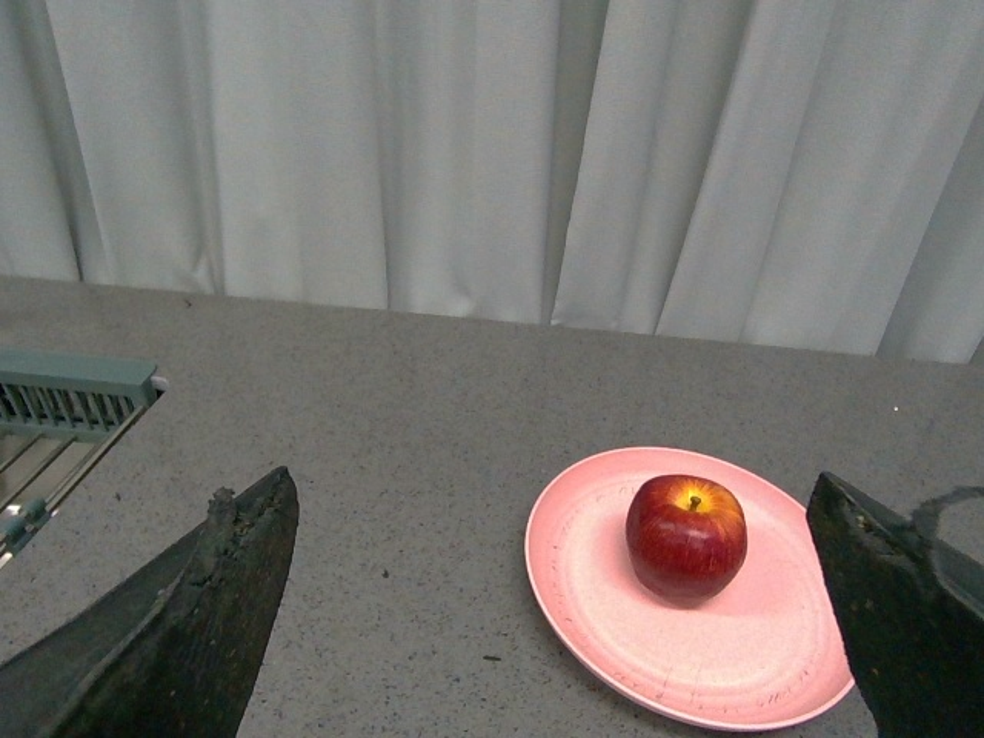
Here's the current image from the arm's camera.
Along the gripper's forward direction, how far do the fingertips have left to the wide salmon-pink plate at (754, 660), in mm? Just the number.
161
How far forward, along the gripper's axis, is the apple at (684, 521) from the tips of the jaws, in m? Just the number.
0.207
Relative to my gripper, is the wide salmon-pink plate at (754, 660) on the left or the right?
right
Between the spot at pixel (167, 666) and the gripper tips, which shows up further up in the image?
the gripper tips
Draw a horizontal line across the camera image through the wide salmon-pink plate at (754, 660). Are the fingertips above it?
yes
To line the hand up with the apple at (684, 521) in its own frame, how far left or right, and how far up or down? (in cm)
11.1 to the right; 20.2 down
